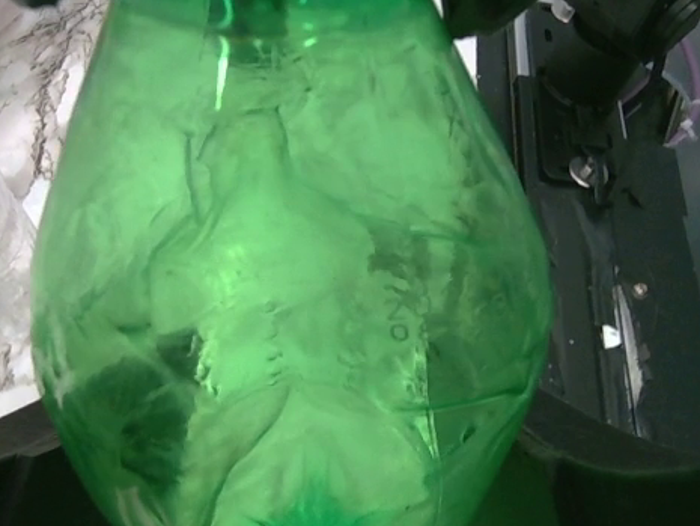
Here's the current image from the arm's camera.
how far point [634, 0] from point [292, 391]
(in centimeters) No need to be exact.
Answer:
39 cm
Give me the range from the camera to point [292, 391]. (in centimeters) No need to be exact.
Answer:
7 cm
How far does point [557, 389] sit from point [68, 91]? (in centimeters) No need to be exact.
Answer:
40 cm
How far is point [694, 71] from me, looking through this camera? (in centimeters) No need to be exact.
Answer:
53 cm
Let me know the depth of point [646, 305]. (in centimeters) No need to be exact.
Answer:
40 cm
